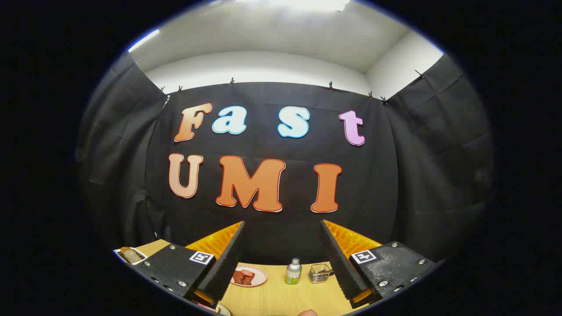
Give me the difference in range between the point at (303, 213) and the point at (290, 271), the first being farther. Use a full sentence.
The offset in depth of the point at (303, 213) relative to the point at (290, 271) is 227 millimeters.
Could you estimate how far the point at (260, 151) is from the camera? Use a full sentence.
The estimated depth of the point at (260, 151) from the camera is 810 millimeters.
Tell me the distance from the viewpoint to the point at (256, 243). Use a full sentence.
In camera coordinates, the point at (256, 243) has a depth of 665 millimeters.
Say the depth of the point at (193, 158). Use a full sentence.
The point at (193, 158) sits 788 millimeters from the camera.
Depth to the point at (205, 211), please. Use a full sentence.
The depth of the point at (205, 211) is 710 millimeters.
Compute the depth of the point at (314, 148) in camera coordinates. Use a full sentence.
The camera sees the point at (314, 148) at a depth of 826 millimeters.
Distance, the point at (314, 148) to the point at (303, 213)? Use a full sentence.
Going straight from the point at (314, 148) to the point at (303, 213) covers 423 millimeters.
